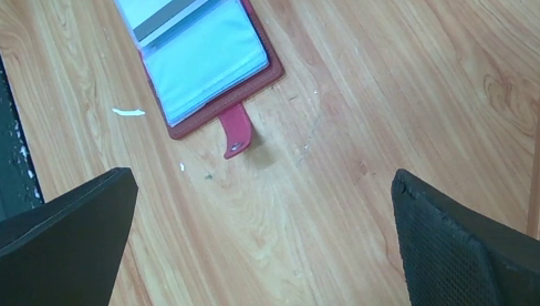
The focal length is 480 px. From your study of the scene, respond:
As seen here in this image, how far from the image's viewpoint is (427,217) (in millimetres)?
114

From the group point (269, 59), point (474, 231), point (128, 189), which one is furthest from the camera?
point (269, 59)

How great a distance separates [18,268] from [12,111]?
0.418 meters

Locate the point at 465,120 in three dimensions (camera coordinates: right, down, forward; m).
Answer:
(0.125, -0.021, 0.300)

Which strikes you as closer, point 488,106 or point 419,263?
point 419,263

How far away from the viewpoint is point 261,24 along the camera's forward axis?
1.181 ft

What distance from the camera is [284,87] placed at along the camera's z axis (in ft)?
1.144

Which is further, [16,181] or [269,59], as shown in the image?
[16,181]

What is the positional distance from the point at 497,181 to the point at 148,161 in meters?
0.256

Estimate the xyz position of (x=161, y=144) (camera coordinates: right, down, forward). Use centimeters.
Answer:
(-8.7, -0.7, 38.4)

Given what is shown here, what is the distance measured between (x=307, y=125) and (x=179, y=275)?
0.487ft

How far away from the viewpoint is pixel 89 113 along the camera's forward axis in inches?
16.35

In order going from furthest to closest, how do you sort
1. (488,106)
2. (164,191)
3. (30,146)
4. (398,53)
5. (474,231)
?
(30,146) > (164,191) > (398,53) > (488,106) > (474,231)

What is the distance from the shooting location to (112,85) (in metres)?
0.408

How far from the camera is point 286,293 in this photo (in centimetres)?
33.5

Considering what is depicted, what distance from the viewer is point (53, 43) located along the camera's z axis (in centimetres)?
44.0

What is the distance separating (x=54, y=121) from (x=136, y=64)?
0.097 meters

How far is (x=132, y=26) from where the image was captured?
1.276ft

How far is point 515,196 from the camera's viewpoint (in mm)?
287

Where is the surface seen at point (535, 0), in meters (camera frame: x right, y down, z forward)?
(0.168, -0.096, 0.290)

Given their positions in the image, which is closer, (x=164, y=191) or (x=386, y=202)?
(x=386, y=202)

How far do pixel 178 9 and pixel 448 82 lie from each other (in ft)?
0.698

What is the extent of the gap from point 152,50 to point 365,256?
0.228m
